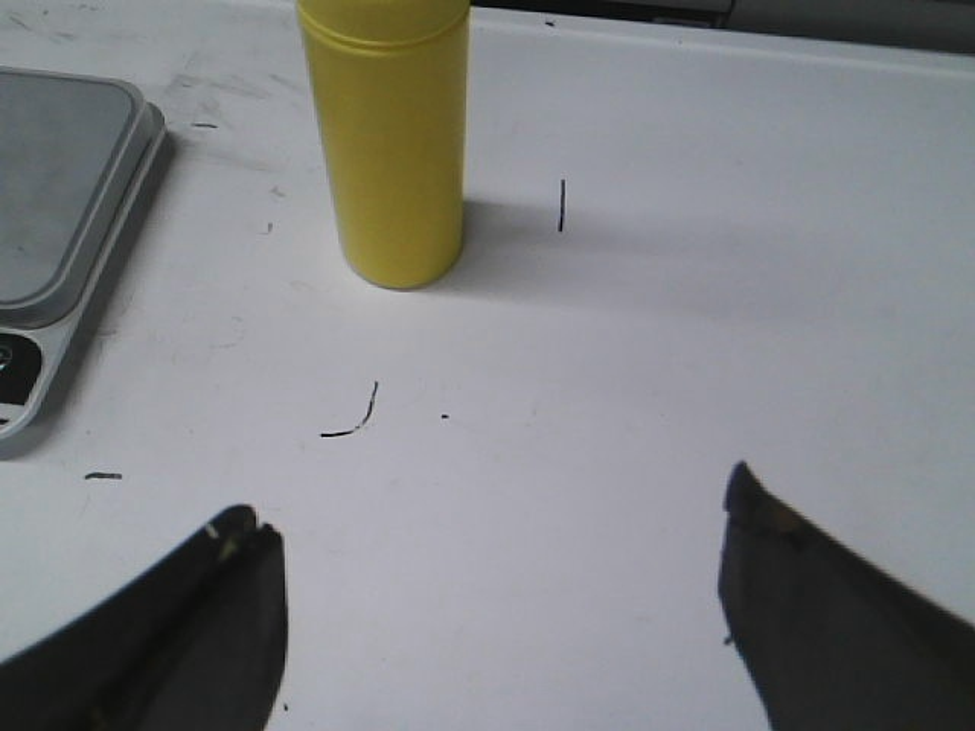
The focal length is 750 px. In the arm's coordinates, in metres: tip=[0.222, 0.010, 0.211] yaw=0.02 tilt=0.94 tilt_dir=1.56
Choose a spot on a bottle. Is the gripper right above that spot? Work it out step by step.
Bottle: pixel (387, 60)
Going straight down, the gripper lands at: (487, 727)
Error right in the image ≈ -0.033 m
Error up in the image ≈ 0.192 m
Image right, in the arm's axes = (cos(yaw), sin(yaw)) = (cos(0.02), sin(0.02)) = (1.000, 0.020)
Image up, in the arm's axes = (-sin(yaw), cos(yaw)) = (-0.020, 1.000)
Move = error right × image right + error up × image up = -0.033 × (1.000, 0.020) + 0.192 × (-0.020, 1.000) = (-0.037, 0.191) m
Goal = tip + move = (0.222, 0.010) + (-0.037, 0.191) = (0.185, 0.201) m
Length of the move = √((-0.037)² + 0.191²) = 0.195 m
Lined up (within 0.02 m)? 0.195 ≥ 0.02, so no
